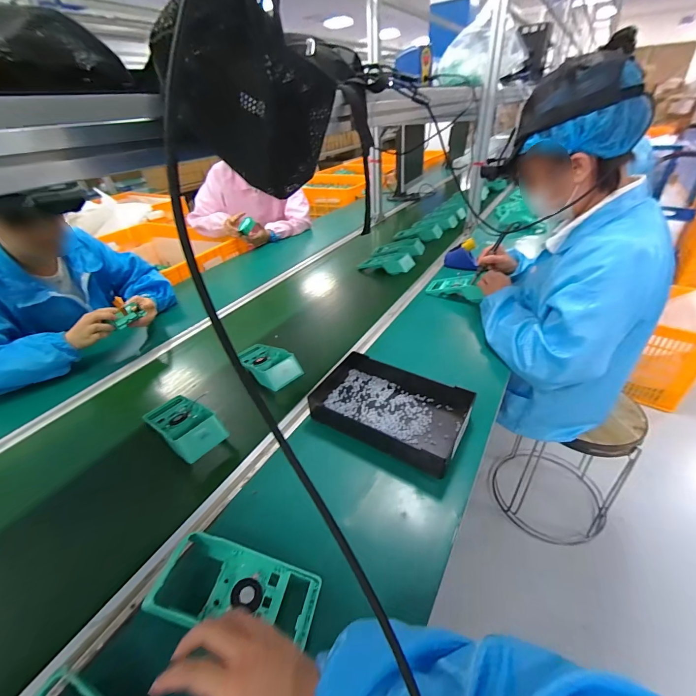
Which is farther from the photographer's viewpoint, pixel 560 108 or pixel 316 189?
pixel 316 189

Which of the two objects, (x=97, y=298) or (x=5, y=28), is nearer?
(x=5, y=28)

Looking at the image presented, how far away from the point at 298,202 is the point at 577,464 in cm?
155.2

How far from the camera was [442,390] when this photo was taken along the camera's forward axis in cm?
62.2

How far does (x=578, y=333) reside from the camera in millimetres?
614

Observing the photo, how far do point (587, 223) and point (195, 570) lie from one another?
890 mm

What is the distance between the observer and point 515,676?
0.856ft

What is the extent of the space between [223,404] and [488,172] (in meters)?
0.966

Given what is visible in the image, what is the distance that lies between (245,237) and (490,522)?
56.09 inches

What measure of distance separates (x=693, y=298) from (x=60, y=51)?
6.770ft

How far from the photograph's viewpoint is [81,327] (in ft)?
2.552

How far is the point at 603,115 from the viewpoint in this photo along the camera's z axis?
581 millimetres

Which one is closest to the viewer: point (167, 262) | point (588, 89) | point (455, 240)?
point (588, 89)

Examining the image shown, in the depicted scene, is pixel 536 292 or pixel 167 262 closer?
pixel 536 292

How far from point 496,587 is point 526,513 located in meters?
0.269

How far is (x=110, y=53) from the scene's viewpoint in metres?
0.390

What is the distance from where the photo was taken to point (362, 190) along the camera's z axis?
6.894ft

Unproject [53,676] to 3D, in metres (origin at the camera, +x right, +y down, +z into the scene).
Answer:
(-0.310, 0.347, 0.356)

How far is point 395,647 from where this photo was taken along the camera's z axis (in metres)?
0.187

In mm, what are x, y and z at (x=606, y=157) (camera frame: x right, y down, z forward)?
(465, -342, 607)

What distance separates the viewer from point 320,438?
58.7cm

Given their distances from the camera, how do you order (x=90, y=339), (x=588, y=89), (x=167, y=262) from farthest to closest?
(x=167, y=262), (x=90, y=339), (x=588, y=89)

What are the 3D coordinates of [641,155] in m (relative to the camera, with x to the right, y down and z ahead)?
(1.182, -0.774, 1.359)
